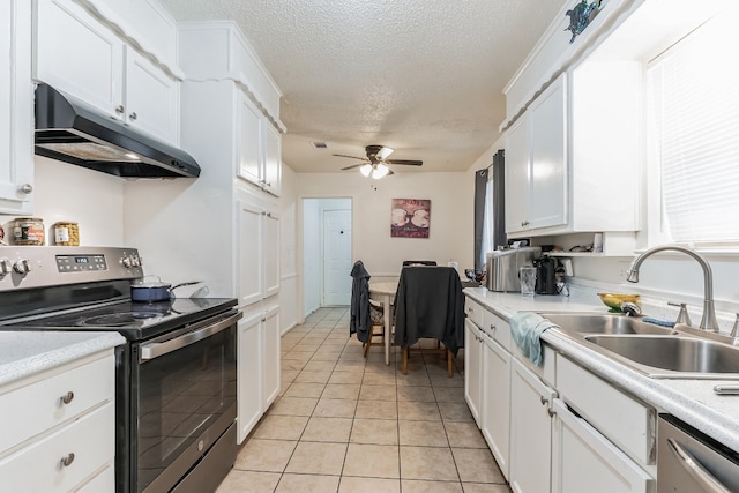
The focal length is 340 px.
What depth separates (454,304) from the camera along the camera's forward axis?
3195mm

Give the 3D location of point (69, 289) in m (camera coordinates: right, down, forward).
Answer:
(-1.29, 0.18, 1.46)

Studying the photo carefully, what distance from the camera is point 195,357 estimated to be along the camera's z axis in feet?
4.87

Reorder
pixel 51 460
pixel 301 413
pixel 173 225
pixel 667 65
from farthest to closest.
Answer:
pixel 301 413, pixel 173 225, pixel 667 65, pixel 51 460

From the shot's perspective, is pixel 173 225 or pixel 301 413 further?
pixel 301 413

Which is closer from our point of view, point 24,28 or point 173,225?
point 24,28

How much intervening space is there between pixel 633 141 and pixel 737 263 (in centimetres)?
73

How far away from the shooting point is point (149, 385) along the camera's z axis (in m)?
1.19

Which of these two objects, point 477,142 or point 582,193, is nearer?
point 582,193

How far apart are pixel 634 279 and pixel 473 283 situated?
2.33m

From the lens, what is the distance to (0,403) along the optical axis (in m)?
0.76

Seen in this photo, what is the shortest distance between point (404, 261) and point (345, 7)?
3811 mm

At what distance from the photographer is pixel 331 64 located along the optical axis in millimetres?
2268

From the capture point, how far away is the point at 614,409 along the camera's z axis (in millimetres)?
858

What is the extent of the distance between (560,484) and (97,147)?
7.00ft

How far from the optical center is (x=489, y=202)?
4.12 meters

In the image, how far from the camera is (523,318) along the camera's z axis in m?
1.41

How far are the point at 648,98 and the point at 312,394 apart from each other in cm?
287

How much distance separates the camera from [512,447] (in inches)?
61.5

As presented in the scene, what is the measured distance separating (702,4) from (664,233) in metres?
0.87

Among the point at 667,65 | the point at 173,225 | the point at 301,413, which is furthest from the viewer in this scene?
the point at 301,413

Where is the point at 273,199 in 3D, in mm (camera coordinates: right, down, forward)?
(-726, -356, 2549)

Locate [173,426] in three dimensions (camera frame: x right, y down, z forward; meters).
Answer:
(-0.77, 0.71, 1.33)
